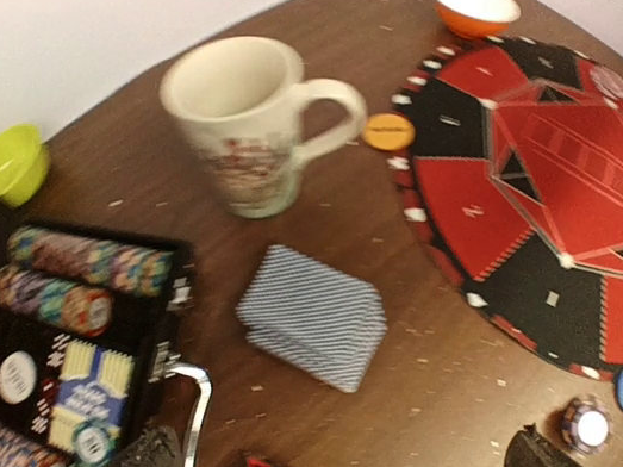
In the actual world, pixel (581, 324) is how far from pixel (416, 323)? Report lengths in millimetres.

157mm.

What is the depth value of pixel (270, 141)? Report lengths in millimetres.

271mm.

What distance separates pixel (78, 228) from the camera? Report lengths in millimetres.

327mm.

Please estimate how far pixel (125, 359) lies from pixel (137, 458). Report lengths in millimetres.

230mm.

